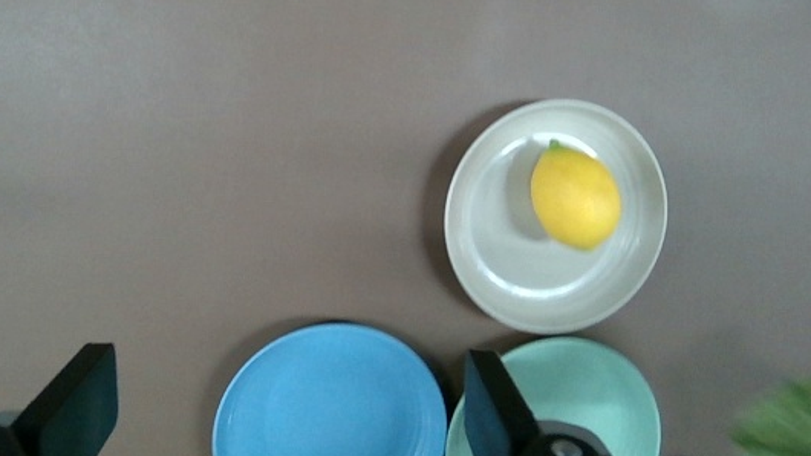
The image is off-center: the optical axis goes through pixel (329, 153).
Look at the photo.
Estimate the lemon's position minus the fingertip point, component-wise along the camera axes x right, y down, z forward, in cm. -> (19.9, -3.5, 29.2)
